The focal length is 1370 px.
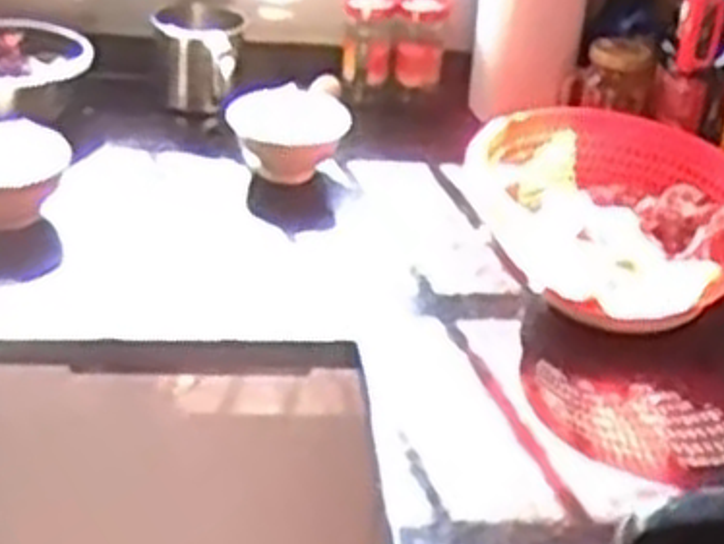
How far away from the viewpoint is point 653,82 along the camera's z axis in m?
1.596

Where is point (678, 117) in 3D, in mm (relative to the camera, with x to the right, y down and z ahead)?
(376, -183, 1599)

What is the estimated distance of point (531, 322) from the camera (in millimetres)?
1321

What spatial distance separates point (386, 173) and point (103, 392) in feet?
3.327

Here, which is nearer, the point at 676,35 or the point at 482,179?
the point at 482,179

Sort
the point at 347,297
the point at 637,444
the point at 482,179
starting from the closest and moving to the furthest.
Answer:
the point at 637,444
the point at 482,179
the point at 347,297

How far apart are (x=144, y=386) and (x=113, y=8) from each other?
0.974 metres

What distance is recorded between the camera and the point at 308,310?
5.141 feet

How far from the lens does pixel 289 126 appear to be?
161.8cm

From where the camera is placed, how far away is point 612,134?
1.410 m

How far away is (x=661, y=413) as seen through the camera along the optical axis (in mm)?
1263

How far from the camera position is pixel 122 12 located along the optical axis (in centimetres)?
163.5

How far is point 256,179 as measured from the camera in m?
1.523

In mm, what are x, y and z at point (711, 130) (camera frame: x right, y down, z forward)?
(396, -160, 1525)

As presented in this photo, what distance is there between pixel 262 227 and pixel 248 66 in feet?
0.815

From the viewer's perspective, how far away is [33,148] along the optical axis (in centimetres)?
145.5

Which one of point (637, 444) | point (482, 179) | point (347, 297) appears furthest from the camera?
point (347, 297)

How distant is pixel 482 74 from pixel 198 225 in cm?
42.4

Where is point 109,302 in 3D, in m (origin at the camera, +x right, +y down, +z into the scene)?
(-0.272, 0.032, 1.488)

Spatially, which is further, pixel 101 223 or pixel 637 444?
pixel 101 223

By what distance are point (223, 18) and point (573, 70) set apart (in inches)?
17.44

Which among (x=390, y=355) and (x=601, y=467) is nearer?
(x=601, y=467)

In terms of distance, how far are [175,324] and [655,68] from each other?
0.632 meters
